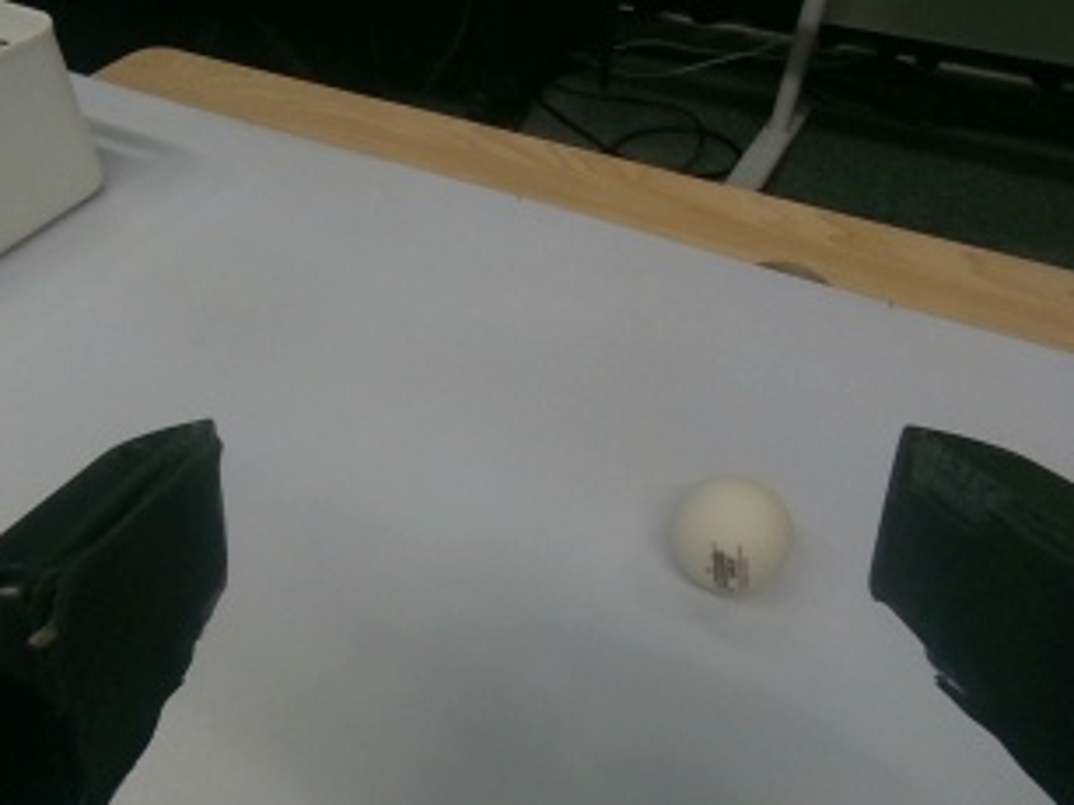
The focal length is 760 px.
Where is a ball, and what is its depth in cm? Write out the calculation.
Pixel: (729, 533)
Edges: (675, 507), (785, 562)
Size in pixels = √((785 - 675)² + (562 - 507)²) = 123 px
True size ≈ 3.9 cm
Depth = focal length × true size / size in pixels = 760 × 3.9 / 123 = 24.1 cm
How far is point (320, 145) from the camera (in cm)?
47.8
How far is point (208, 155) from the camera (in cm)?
47.5
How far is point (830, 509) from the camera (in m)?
0.293
